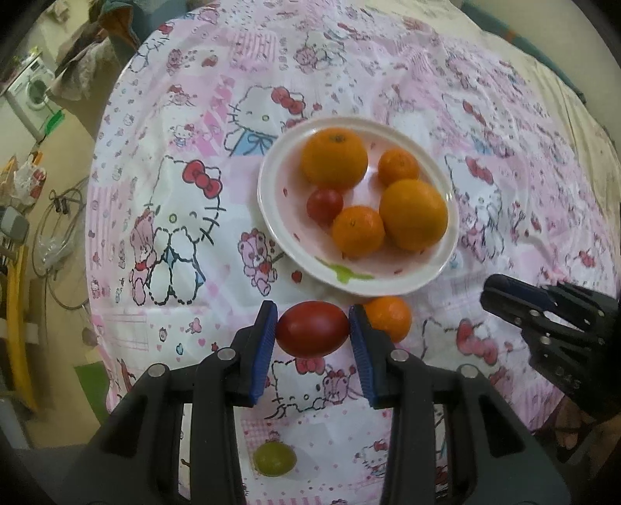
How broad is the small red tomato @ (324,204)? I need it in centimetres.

2.9 centimetres, roughly.

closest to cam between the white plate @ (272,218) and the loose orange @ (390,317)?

Looks like the loose orange.

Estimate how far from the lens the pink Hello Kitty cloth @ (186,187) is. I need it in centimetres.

Maybe 18.3 centimetres.

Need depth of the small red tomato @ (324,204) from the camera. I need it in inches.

About 7.8 inches from the camera.

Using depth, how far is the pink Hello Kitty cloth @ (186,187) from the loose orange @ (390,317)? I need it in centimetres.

Straight line: 19.6 centimetres.

